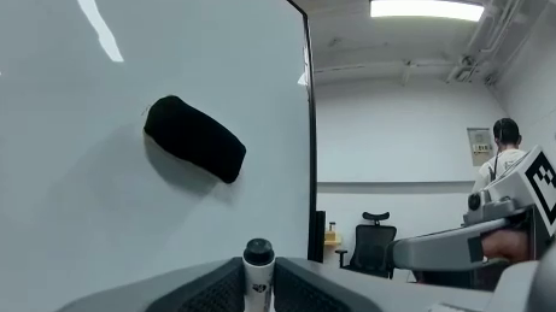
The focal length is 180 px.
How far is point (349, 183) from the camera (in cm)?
239.1
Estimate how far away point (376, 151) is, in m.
2.274
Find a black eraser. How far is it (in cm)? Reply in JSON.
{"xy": [188, 134], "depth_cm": 17.4}
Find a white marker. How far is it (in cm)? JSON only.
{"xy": [257, 255], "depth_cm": 10.5}
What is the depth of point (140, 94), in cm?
17.6
